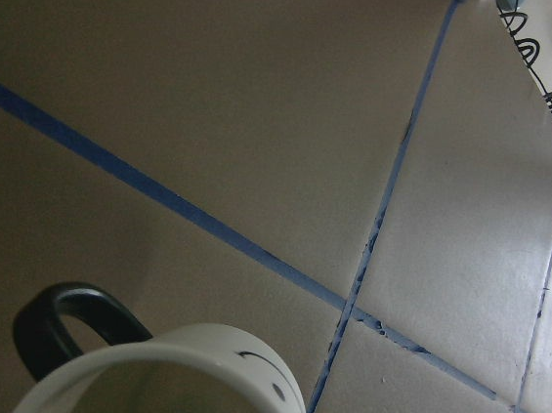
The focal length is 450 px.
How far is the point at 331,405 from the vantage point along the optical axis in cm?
37.1

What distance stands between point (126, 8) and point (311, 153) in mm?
161

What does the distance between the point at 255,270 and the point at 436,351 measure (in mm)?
263

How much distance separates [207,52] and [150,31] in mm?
38

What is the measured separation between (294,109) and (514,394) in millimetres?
518

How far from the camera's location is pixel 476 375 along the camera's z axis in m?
0.533

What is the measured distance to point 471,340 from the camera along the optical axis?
0.521 meters

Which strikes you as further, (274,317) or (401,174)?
(401,174)

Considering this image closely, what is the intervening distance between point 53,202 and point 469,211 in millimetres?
430

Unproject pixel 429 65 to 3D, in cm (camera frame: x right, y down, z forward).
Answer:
(14.9, -13.7, 44.9)

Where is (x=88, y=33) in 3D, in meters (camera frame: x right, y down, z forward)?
(-0.100, -0.092, 0.243)

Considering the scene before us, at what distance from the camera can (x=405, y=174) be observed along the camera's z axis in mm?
430

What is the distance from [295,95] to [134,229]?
6.14 inches

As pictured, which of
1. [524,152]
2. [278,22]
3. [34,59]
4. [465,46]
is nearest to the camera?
[34,59]

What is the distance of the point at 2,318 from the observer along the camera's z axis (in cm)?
21.8

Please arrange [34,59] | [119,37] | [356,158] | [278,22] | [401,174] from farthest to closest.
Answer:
[401,174] → [356,158] → [278,22] → [119,37] → [34,59]

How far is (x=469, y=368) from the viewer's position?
1.706 ft

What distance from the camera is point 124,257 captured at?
25.7cm

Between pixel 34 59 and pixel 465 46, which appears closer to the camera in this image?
pixel 34 59

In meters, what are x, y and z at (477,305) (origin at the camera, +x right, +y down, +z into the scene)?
(0.233, 0.115, 0.527)

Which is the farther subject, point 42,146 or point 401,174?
point 401,174

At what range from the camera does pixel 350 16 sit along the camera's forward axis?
37.4 centimetres

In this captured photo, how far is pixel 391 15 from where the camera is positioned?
40.9cm
